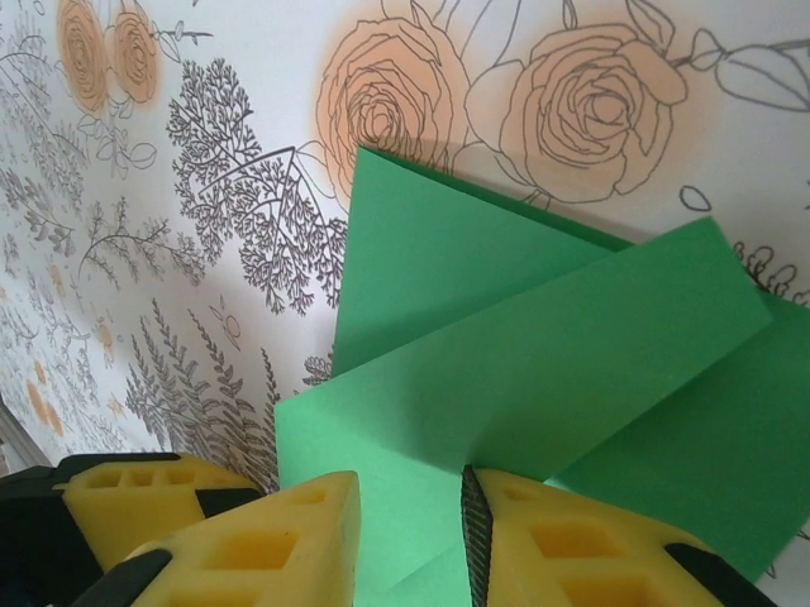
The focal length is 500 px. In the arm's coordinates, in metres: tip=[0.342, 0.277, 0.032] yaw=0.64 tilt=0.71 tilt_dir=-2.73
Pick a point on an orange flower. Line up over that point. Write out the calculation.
Orange flower: at (395, 85)
Going straight down, the gripper lands at: (430, 479)
Error right in the image ~ -0.017 m
Error up in the image ~ 0.074 m
Image right, in the arm's axes = (cos(yaw), sin(yaw)) = (cos(0.64), sin(0.64)) = (0.802, 0.597)
Image up, in the arm's axes = (-sin(yaw), cos(yaw)) = (-0.597, 0.802)
Move = error right * image right + error up * image up = -0.017 * (0.802, 0.597) + 0.074 * (-0.597, 0.802) = (-0.058, 0.049) m
Goal = tip + move = (0.342, 0.277) + (-0.058, 0.049) = (0.284, 0.326) m
Length of the move = sqrt((-0.058)**2 + 0.049**2) = 0.076 m
Already lined up (within 0.02 m)? 0.076 >= 0.02, so no
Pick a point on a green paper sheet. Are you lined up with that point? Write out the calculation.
Green paper sheet: at (487, 391)
Going straight down, the gripper lands at: (430, 479)
Error right in the image ~ 0.013 m
Error up in the image ~ 0.024 m
Image right, in the arm's axes = (cos(yaw), sin(yaw)) = (cos(0.64), sin(0.64)) = (0.802, 0.597)
Image up, in the arm's axes = (-sin(yaw), cos(yaw)) = (-0.597, 0.802)
Move = error right * image right + error up * image up = 0.013 * (0.802, 0.597) + 0.024 * (-0.597, 0.802) = (-0.004, 0.027) m
Goal = tip + move = (0.342, 0.277) + (-0.004, 0.027) = (0.338, 0.304) m
Length of the move = sqrt((-0.004)**2 + 0.027**2) = 0.027 m
Lined up (within 0.02 m)? 0.027 >= 0.02, so no
